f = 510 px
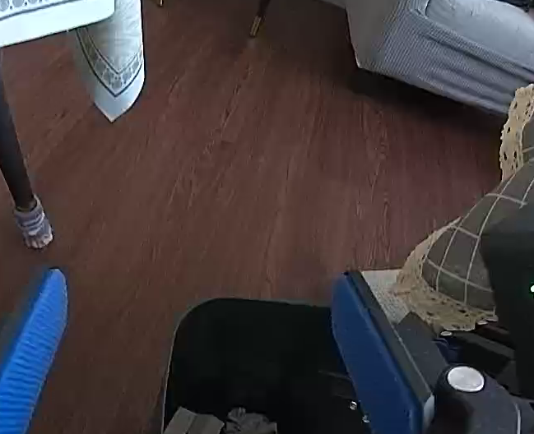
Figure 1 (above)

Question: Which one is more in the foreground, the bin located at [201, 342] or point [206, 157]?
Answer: bin located at [201, 342]

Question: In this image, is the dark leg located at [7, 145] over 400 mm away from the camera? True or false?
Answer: true

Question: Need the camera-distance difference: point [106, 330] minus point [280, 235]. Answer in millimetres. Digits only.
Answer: -224

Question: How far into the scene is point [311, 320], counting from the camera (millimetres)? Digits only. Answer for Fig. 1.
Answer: 490

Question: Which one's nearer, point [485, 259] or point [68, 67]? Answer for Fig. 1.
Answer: point [485, 259]

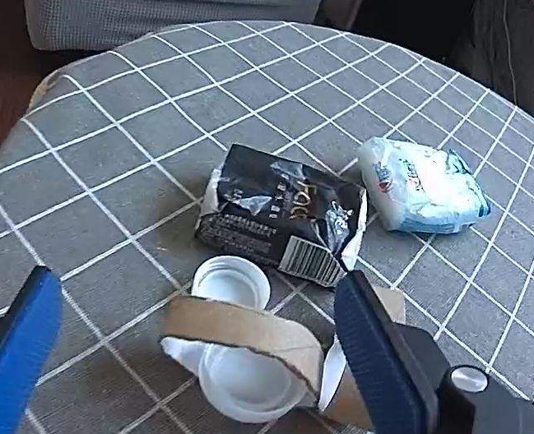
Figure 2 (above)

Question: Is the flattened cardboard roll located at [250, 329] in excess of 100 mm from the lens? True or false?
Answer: true

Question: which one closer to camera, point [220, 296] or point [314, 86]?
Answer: point [220, 296]

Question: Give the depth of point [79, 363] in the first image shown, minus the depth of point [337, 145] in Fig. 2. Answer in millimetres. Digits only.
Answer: 339

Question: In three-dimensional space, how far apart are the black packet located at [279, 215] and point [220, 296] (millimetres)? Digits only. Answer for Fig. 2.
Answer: 46

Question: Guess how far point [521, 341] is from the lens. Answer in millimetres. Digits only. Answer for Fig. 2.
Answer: 238

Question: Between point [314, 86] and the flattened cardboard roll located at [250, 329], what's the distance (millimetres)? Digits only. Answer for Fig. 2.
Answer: 226

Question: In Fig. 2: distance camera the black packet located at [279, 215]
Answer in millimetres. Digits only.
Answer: 226

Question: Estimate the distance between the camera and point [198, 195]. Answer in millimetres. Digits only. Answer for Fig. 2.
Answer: 244

